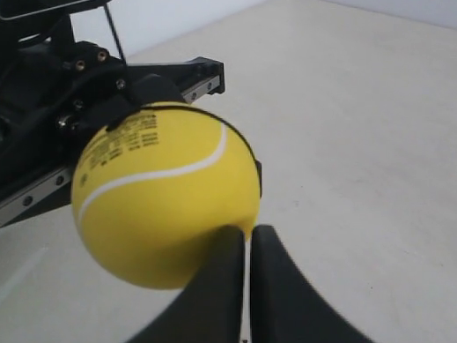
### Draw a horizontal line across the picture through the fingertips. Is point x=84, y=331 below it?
yes

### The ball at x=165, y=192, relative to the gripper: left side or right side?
left

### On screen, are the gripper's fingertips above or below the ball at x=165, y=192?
below

